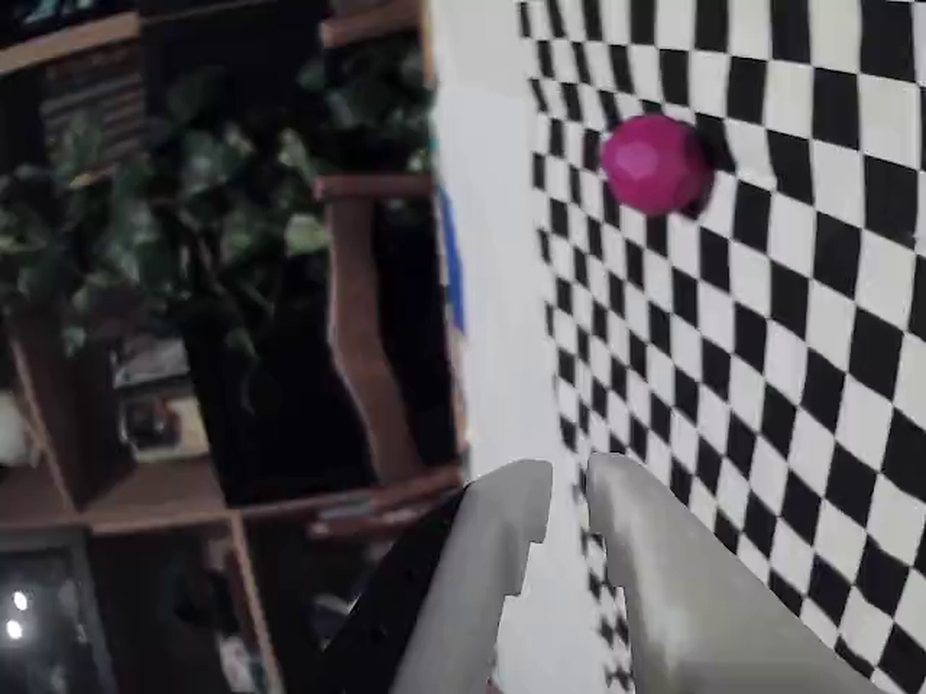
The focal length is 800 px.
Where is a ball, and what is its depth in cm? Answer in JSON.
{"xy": [654, 162], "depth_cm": 23.7}
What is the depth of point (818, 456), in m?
0.216
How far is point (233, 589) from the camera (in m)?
1.522
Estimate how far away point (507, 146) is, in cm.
44.0
